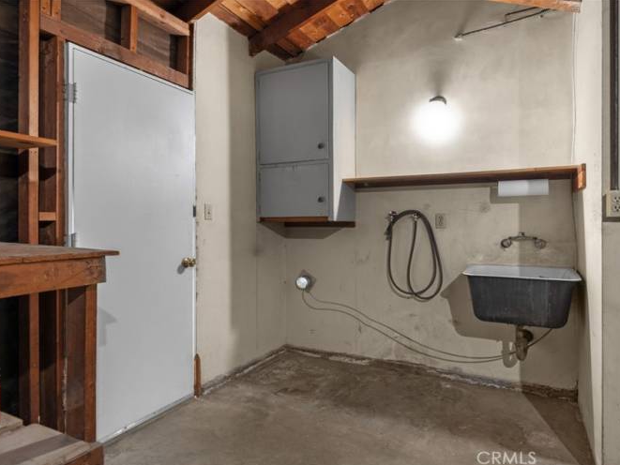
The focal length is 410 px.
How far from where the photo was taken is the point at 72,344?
164cm

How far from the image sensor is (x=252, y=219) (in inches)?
132

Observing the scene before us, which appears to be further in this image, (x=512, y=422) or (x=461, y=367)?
(x=461, y=367)

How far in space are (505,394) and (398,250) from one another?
1264mm

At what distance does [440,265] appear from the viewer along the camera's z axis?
10.4 ft

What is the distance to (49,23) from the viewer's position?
188cm

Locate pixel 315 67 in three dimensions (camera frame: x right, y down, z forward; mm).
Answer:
(43, -1245, 3086)

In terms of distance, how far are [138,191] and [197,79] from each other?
949 mm

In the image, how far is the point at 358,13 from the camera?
3.38 m

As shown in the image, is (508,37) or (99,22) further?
(508,37)

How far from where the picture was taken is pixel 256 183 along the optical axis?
11.0ft

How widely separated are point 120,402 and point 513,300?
2.36 meters

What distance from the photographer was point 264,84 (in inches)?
130

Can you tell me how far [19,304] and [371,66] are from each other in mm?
2921

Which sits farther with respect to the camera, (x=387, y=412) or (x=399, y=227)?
(x=399, y=227)

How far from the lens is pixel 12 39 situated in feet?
6.07

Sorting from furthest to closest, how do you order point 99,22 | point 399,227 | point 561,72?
point 399,227 > point 561,72 > point 99,22

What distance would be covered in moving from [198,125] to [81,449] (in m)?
2.06

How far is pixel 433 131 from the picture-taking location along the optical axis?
3.15 m

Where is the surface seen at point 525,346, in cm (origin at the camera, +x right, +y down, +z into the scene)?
(147, 77, 277)

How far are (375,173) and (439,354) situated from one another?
5.00 feet

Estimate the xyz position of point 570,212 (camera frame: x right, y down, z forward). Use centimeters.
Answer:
(176, -14, 274)

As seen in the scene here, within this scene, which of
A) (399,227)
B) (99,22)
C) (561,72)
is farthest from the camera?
(399,227)
